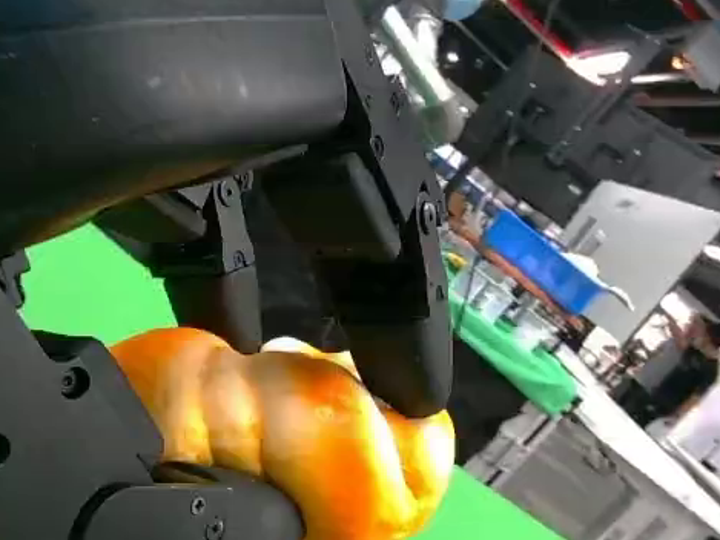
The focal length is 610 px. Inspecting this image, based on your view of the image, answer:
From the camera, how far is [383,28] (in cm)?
151.5

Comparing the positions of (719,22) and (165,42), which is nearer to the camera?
(165,42)

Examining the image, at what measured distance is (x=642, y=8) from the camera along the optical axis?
4.692 metres

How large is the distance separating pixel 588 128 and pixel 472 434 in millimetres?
1645

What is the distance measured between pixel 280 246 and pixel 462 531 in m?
0.572

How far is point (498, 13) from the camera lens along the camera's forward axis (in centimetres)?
535.9

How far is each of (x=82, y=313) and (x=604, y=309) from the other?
1064 millimetres

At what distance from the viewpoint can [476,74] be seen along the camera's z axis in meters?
5.457

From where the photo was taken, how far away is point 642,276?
1364 mm

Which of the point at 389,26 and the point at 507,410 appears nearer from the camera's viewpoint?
the point at 507,410

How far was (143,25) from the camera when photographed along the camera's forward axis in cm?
6.6

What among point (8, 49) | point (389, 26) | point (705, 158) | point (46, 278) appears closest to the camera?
point (8, 49)

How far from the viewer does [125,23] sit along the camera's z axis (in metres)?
0.064

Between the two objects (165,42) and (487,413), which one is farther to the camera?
(487,413)

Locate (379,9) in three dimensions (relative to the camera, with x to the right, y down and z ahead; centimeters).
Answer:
(2.7, -35.7, 84.0)

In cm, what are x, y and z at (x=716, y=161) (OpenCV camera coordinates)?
(125.9, -38.4, 214.2)

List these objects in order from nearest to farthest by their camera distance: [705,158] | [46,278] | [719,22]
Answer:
[46,278] < [705,158] < [719,22]

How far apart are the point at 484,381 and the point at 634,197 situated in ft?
2.722

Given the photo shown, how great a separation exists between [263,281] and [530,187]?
1781 millimetres

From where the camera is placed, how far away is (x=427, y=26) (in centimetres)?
174.9

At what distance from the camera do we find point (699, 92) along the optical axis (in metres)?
5.060

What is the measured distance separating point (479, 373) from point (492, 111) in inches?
69.02

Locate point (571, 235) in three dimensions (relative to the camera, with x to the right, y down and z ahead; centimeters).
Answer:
(57.9, -9.4, 166.0)
